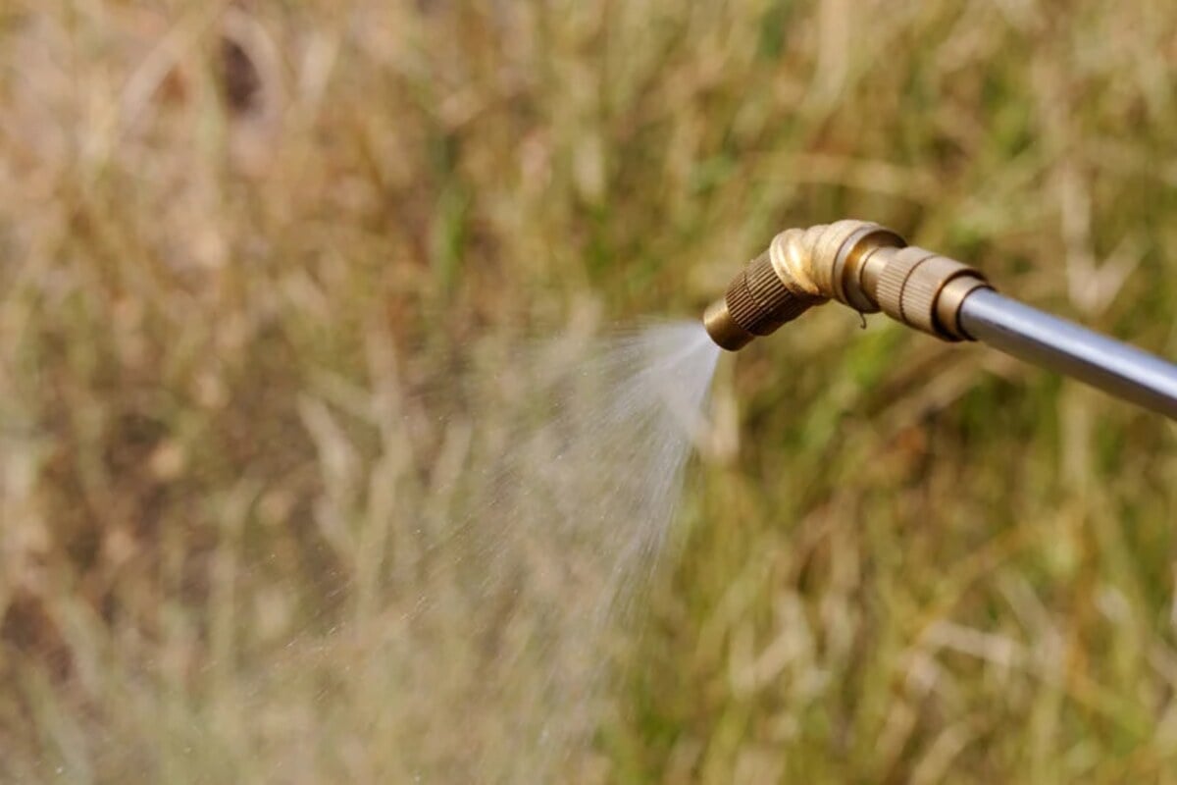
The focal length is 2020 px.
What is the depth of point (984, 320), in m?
0.45
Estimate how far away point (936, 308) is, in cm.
46.6
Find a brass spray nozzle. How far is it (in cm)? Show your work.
Position in the image: (842, 279)
Edge pixels: (702, 314), (981, 275)
Apparent size = sqrt((981 - 702)^2 + (314 - 275)^2) = 282 px
Real size ≈ 7.0 cm
Depth = focal length * real size / apparent size = 2020 * 7.0 / 282 = 50.1 cm
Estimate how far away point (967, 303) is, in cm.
45.9
